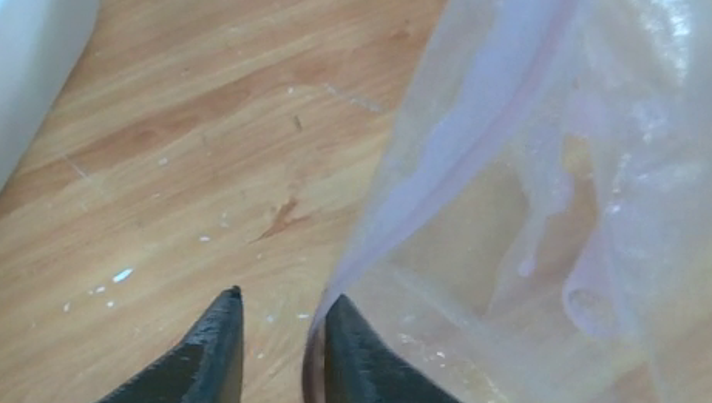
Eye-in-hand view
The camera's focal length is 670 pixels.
farther from camera (the point at (708, 318) vs the point at (269, 325)):
point at (708, 318)
true distance the point at (354, 90) to the point at (708, 318) (centimeters):
20
the point at (575, 258) observed depth (centimeters):
32
depth of the point at (3, 170) (centimeters):
25
real distance the point at (269, 325) to the point at (31, 264) (centimeters):
10
